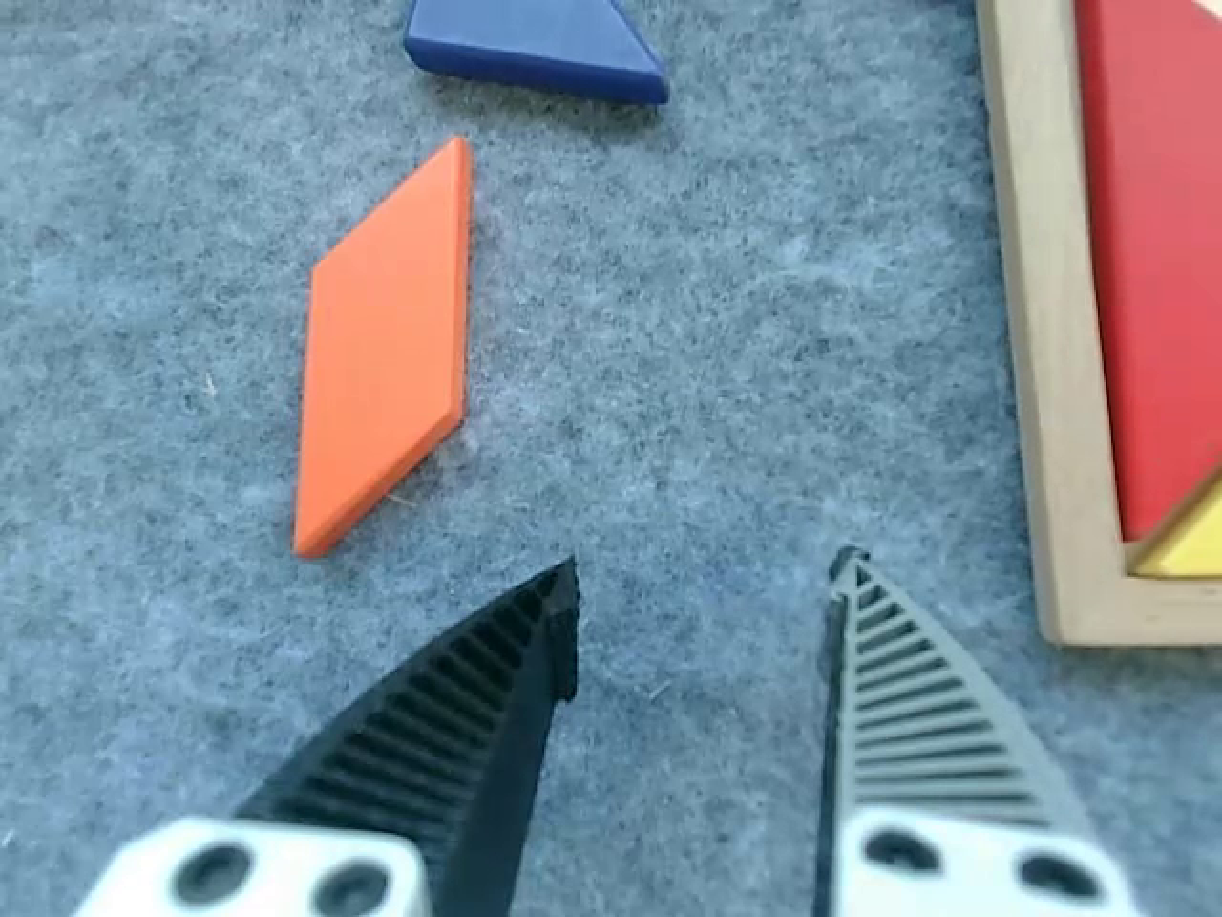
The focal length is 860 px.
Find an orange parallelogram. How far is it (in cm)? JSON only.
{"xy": [388, 291], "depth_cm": 14.2}
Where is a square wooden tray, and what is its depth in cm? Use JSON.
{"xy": [1093, 602], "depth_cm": 12.1}
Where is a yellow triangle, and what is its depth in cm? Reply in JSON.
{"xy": [1186, 553], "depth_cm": 12.0}
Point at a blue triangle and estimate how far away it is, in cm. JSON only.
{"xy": [566, 46], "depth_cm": 14.3}
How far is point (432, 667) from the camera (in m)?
0.101
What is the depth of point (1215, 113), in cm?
12.8
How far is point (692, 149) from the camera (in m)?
0.147
